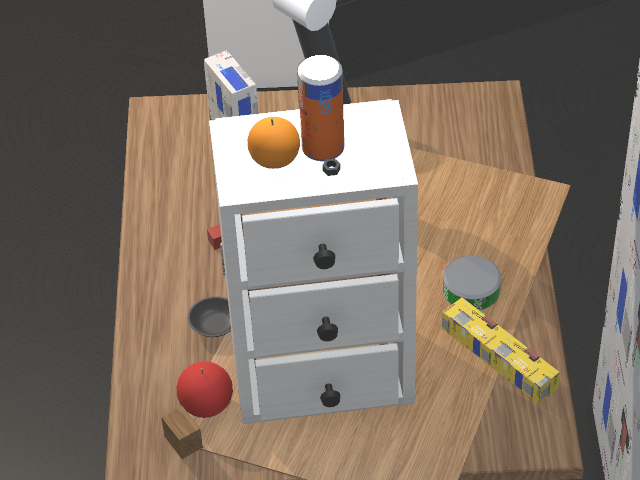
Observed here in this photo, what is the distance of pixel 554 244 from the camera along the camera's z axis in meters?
3.88

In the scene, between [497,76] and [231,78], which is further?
[497,76]

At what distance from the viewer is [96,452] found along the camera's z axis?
11.591 feet

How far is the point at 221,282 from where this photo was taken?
8.571 feet

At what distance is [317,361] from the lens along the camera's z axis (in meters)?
2.33

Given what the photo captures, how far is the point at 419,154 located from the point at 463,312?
370mm

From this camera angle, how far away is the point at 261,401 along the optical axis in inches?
93.57

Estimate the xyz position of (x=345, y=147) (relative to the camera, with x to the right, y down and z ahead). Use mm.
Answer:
(32, -115, 2172)

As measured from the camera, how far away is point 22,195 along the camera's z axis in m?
4.04

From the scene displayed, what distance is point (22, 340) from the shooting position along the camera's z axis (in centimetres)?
374.1

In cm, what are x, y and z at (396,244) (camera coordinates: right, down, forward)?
(9.6, 0.6, 218.1)

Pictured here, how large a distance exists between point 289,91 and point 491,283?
557mm

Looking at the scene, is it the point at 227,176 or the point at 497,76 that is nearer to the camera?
the point at 227,176

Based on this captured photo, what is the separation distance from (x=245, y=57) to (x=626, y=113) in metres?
0.92

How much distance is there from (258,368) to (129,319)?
31.9 cm

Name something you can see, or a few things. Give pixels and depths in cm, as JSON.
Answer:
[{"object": "can", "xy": [472, 281], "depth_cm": 254.8}, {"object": "box", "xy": [500, 350], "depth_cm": 245.4}]

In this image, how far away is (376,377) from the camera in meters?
2.37
